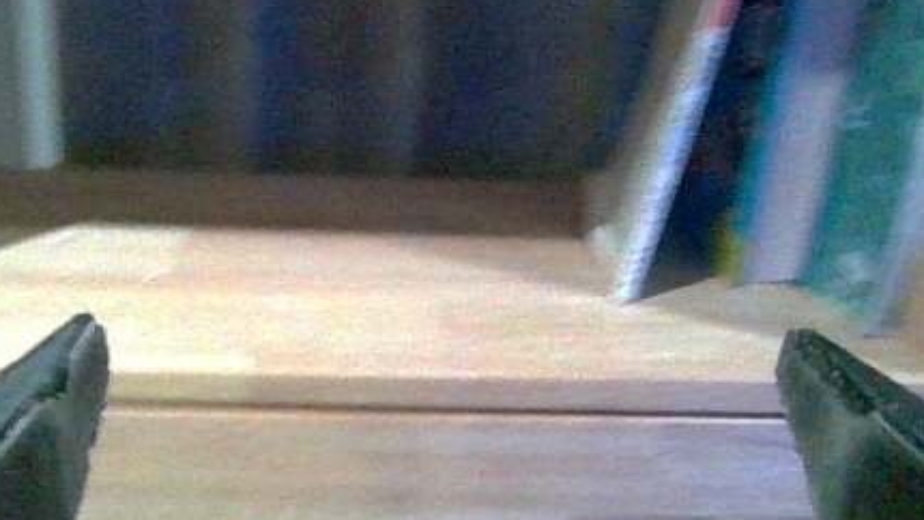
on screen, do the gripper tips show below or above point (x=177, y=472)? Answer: The gripper tips appear above point (x=177, y=472) in the image.
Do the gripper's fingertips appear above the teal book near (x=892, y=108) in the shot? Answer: No.
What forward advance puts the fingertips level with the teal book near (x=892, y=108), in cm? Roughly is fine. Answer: Roughly 28 cm ahead of the tips.
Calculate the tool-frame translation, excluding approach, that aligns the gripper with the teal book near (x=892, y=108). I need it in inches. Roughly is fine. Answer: Aligning the claw with the teal book near (x=892, y=108) in the gripper's frame takes 9 in right and 4 in down.
